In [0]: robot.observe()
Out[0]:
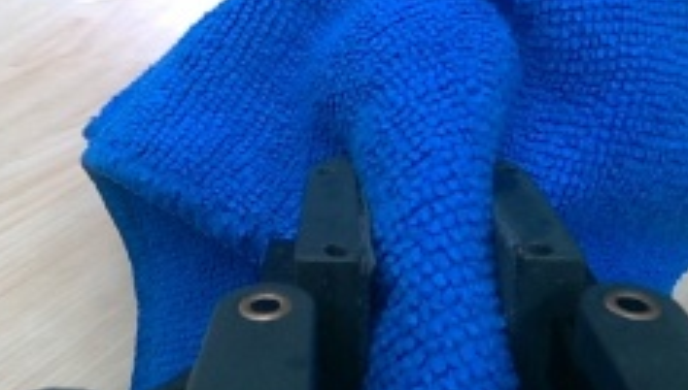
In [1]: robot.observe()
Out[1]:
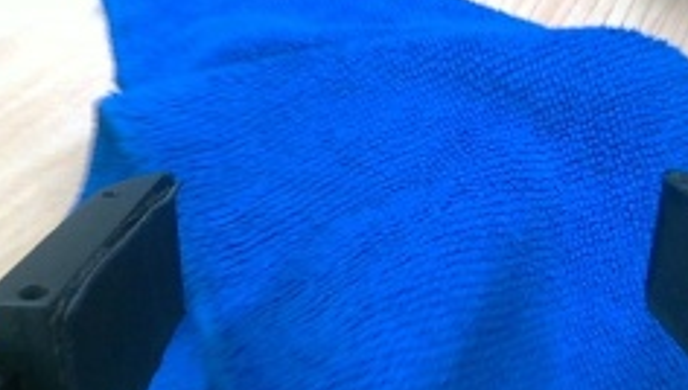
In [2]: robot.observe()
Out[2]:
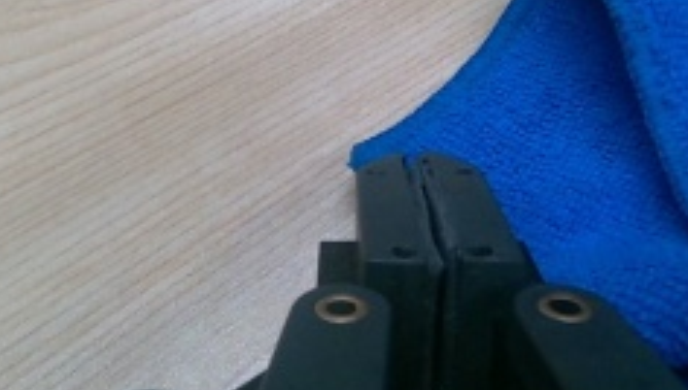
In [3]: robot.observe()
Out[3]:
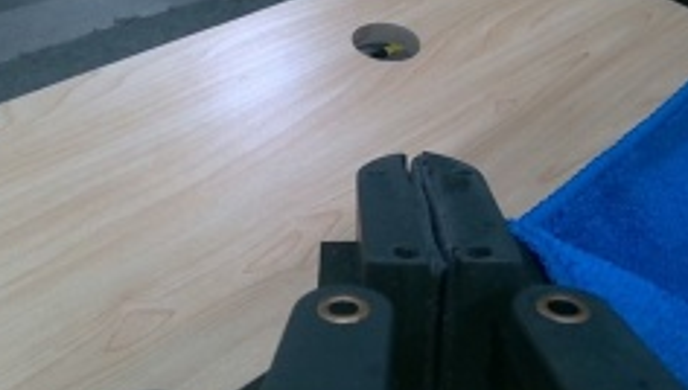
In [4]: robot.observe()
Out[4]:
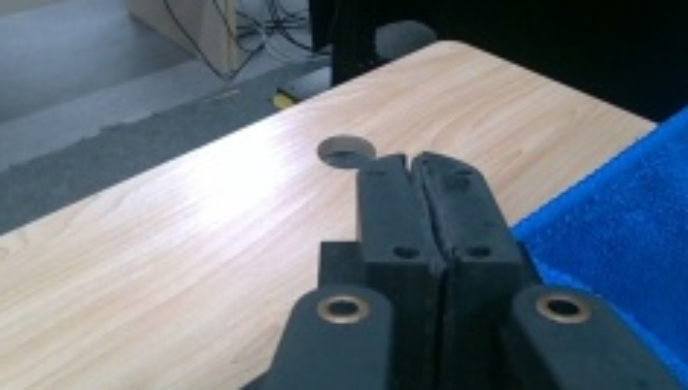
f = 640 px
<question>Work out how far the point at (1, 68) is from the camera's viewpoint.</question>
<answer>176.0 cm</answer>
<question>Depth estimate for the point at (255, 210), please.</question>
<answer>46.4 cm</answer>
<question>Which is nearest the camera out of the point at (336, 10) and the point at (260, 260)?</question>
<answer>the point at (260, 260)</answer>
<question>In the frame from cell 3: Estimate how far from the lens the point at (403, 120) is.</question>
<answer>38.9 cm</answer>
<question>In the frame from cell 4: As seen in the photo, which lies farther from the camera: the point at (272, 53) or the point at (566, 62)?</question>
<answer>the point at (272, 53)</answer>
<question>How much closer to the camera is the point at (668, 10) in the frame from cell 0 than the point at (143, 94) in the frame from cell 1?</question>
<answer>3.3 cm</answer>
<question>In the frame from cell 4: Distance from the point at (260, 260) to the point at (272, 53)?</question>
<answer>157.8 cm</answer>
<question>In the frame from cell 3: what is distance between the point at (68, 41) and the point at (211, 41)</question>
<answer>111.5 cm</answer>
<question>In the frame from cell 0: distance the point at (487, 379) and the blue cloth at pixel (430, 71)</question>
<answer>5.0 cm</answer>
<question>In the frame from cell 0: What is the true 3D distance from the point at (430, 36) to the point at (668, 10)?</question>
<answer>4.9 cm</answer>
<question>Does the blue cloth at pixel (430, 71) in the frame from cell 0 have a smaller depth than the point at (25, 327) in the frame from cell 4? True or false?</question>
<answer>true</answer>
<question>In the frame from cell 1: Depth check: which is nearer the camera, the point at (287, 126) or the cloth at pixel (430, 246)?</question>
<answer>the cloth at pixel (430, 246)</answer>
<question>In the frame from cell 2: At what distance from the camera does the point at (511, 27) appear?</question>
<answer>11.6 cm</answer>
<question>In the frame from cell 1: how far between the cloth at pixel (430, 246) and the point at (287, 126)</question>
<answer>4.7 cm</answer>
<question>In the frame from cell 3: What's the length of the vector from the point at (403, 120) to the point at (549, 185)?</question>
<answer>9.4 cm</answer>
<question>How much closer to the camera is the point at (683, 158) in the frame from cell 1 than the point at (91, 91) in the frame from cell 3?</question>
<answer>26.2 cm</answer>
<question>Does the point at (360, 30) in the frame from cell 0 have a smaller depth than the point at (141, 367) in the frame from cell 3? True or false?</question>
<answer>true</answer>
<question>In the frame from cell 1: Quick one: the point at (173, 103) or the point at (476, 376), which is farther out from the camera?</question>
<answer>the point at (173, 103)</answer>
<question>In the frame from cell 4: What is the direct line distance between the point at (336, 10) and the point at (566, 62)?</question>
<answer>59.7 cm</answer>
